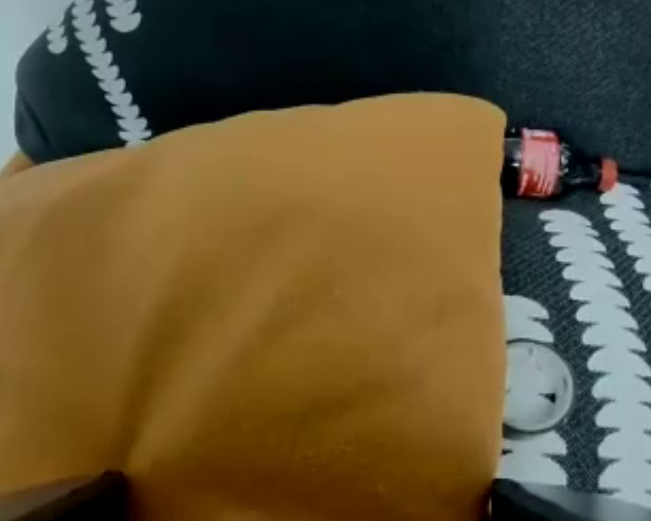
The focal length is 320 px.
The camera sees the cola bottle located at (556, 166) at a depth of 9.9 inches.
The real-world distance between the spot at (281, 205) and the spot at (326, 66) is approximately 9.0 inches.
Given the spot at (356, 451) and the spot at (264, 169), the farther one from the lens is the spot at (264, 169).
The spot at (326, 66) has a depth from the camera of 11.2 inches.
Of the spot at (249, 377) and the spot at (281, 205), the shallower in depth is the spot at (249, 377).
Seen from the camera, the spot at (356, 58) lies at a depth of 10.8 inches.
The cola bottle located at (556, 166) lies at a distance from the spot at (249, 377) of about 11.7 inches.
The vector from the spot at (356, 451) to the spot at (107, 188) has a length of 5.9 inches.
